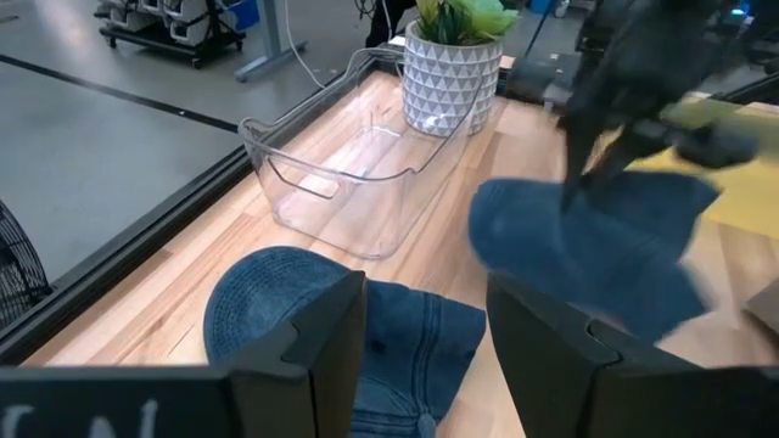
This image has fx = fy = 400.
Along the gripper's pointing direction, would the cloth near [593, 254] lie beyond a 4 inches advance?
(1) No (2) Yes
2
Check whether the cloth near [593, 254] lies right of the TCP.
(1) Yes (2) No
1
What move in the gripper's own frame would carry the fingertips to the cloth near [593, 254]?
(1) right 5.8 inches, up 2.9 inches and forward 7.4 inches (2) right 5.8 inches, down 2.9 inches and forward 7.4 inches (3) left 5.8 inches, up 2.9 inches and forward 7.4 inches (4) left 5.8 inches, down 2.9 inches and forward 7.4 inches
2
